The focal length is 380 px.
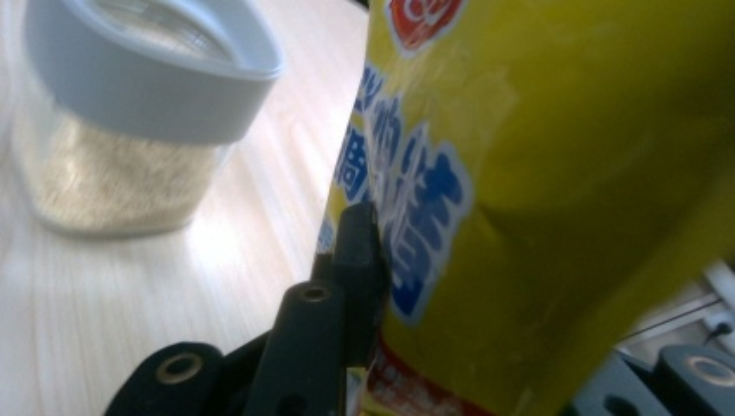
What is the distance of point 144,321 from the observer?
0.16m

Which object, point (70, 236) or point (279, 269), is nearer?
point (70, 236)

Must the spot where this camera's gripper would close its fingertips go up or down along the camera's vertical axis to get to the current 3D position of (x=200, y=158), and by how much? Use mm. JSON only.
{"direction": "up", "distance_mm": 27}

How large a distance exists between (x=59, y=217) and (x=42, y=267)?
0.074ft

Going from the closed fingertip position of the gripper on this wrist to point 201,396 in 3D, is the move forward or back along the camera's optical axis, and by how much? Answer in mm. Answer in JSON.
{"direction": "back", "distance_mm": 58}

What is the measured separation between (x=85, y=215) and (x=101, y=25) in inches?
3.68

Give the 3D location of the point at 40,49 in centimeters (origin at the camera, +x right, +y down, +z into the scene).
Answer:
(-10.1, -4.9, 11.6)

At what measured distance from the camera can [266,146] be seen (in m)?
0.28

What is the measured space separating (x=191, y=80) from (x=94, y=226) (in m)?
0.10

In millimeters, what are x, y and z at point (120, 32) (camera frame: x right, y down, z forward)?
(-69, -49, 104)

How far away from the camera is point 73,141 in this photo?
13.3 centimetres

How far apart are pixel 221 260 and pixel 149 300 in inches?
1.61

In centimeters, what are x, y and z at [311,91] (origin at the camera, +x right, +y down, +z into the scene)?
(-5.6, -11.7, 37.8)

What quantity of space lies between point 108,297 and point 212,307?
0.04 meters

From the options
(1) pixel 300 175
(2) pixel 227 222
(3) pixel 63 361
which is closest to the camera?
(3) pixel 63 361

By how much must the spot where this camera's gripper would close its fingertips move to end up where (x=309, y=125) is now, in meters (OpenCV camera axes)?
(-0.060, -0.080, 0.225)

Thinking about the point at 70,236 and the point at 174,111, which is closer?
the point at 174,111

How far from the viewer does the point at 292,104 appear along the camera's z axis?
34.2 cm

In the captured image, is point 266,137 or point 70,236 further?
point 266,137

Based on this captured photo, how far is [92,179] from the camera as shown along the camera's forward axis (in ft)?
0.49

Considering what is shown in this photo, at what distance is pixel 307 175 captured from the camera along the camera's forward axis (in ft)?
0.96

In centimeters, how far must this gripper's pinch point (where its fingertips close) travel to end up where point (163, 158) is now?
9.8

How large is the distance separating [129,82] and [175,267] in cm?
10.1

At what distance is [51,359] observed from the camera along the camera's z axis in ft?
0.45

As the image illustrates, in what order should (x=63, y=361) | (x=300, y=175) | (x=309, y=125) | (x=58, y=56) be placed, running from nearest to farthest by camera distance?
(x=58, y=56), (x=63, y=361), (x=300, y=175), (x=309, y=125)

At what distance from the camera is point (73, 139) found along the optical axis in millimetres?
132

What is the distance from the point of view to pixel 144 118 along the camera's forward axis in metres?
0.12
